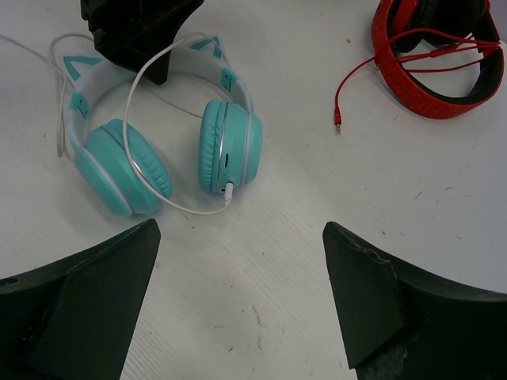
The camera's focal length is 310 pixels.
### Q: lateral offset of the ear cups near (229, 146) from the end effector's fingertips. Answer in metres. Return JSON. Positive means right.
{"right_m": -0.014}

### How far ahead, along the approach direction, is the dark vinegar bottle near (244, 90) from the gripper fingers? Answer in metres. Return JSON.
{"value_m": null}

